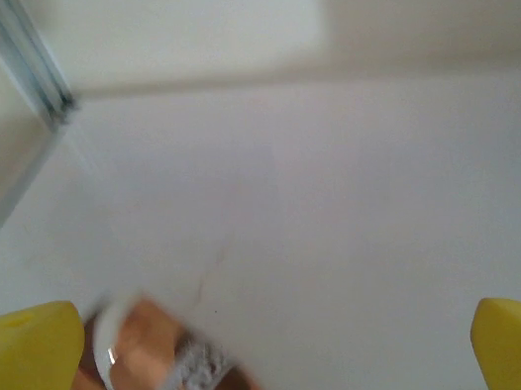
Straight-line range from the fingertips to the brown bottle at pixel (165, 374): 11.0 centimeters.
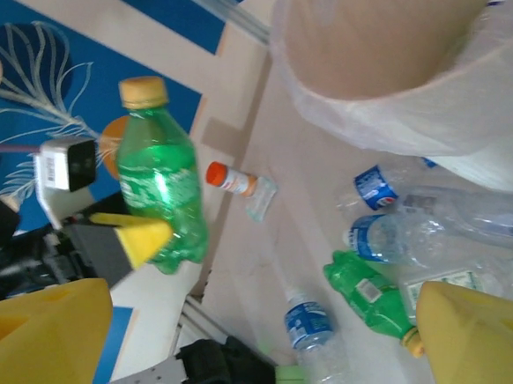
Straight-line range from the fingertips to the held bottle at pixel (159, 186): 17.5 centimeters.
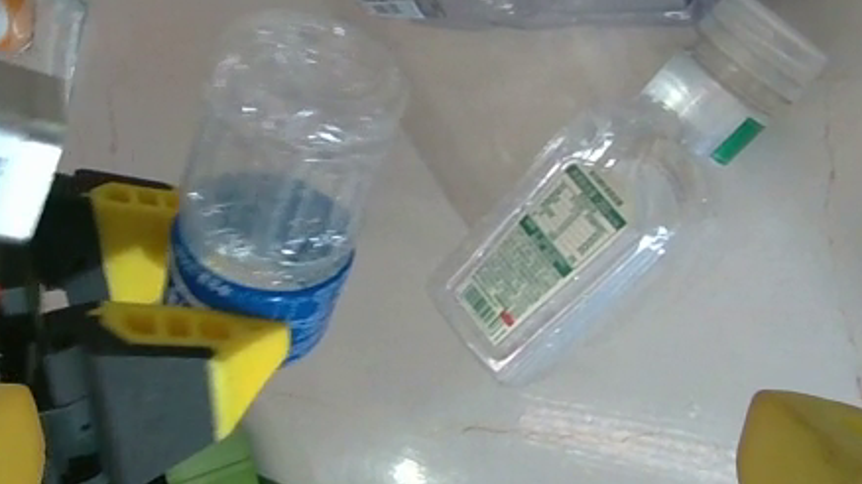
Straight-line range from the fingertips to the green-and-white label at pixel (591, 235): 18.7 centimeters.
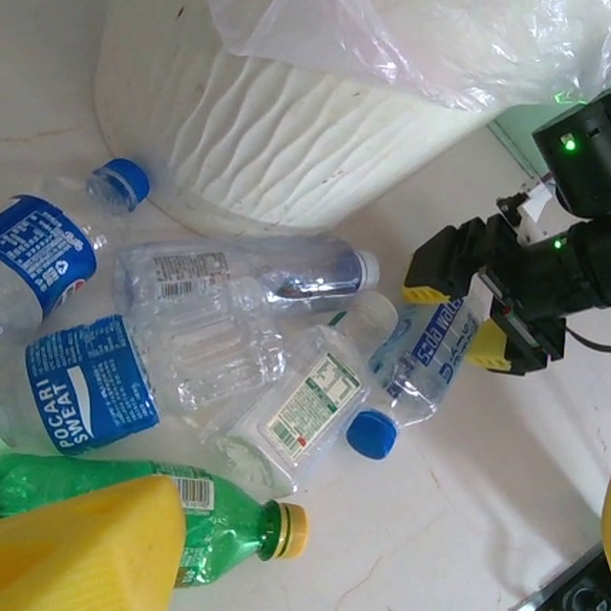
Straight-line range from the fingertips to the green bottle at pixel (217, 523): 21.6 centimeters.
